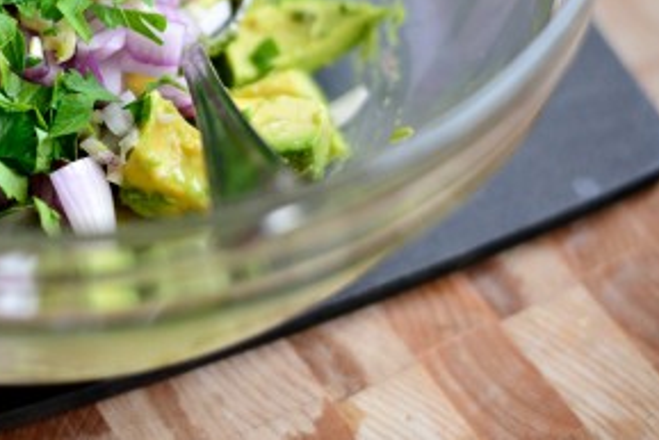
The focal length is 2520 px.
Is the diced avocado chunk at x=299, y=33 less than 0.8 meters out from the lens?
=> Yep.
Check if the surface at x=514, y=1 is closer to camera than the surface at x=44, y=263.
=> Nope.
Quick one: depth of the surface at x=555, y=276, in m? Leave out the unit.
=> 0.453
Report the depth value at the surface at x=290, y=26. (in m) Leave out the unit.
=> 0.470
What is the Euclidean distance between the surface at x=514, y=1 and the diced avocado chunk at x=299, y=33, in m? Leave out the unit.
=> 0.040
